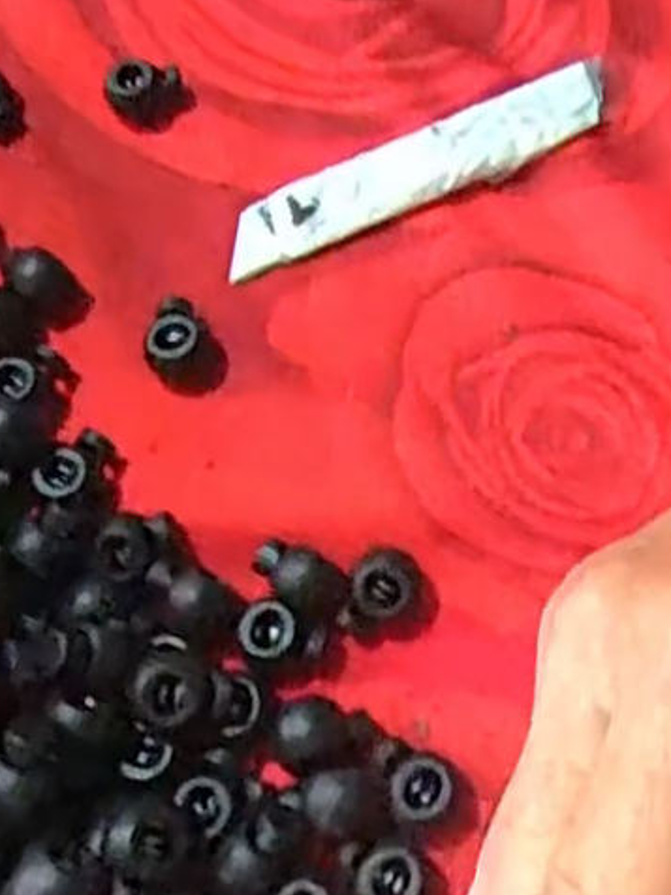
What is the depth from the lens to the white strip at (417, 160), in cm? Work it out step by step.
Edges: (233, 248), (602, 95)
Physical size across the line of sight ~ 10.0 cm
Size in the image = sqrt((602 - 233)**2 + (248 - 95)**2) = 399 px
Focal length ~ 1250 px
Depth = focal length * physical size / size in the image = 1250 * 10.0 / 399 = 31.3 cm
